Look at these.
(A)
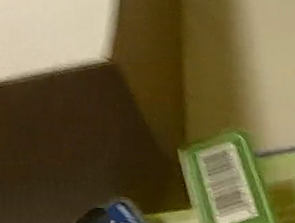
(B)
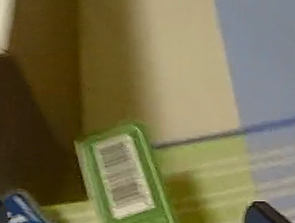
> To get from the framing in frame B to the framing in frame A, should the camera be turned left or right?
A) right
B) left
B)
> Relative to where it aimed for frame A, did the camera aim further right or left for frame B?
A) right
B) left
A)
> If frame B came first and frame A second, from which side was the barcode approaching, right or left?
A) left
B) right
A)
